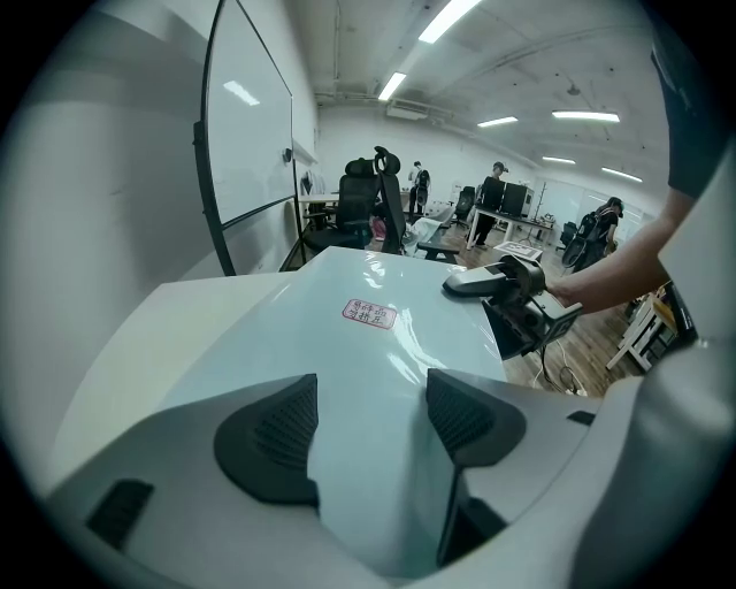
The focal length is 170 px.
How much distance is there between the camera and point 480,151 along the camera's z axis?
363.2cm

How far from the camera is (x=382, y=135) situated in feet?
10.999

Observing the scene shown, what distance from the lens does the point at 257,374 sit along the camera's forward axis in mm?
100

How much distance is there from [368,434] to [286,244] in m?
2.272

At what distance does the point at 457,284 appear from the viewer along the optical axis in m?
0.175

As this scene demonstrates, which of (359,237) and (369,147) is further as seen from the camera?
(369,147)

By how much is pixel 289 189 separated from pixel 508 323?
149.4cm

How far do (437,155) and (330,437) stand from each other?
550.2 cm

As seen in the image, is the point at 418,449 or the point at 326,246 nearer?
the point at 418,449

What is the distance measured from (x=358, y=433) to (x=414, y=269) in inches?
6.21

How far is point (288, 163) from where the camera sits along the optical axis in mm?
1053

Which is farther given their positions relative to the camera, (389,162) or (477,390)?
(389,162)

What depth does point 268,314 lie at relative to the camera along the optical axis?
0.427ft

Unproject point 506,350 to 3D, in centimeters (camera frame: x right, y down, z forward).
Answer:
(17.9, 7.5, 18.5)

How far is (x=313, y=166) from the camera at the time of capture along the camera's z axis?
3.140 meters

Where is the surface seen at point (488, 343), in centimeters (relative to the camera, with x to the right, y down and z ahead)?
(9.3, 4.0, 11.7)

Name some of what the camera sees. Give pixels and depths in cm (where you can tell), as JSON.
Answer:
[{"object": "whiteboard", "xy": [246, 127]}, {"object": "board", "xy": [380, 344], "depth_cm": 11.7}]

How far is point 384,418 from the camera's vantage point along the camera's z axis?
86 mm
